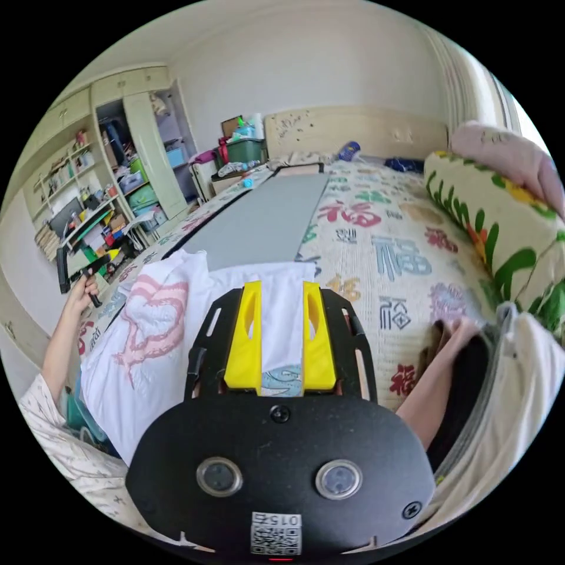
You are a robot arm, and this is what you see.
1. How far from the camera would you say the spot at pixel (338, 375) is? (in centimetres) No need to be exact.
It's roughly 6 centimetres from the lens.
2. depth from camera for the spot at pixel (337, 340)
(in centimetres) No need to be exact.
Roughly 8 centimetres.
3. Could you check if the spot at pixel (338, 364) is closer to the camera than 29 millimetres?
nope
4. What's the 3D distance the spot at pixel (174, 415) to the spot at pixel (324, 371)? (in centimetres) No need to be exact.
Roughly 6 centimetres in a straight line.
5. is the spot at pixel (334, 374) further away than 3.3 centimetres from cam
yep
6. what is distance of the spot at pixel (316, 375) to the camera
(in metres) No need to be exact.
Somewhere near 0.06 metres.
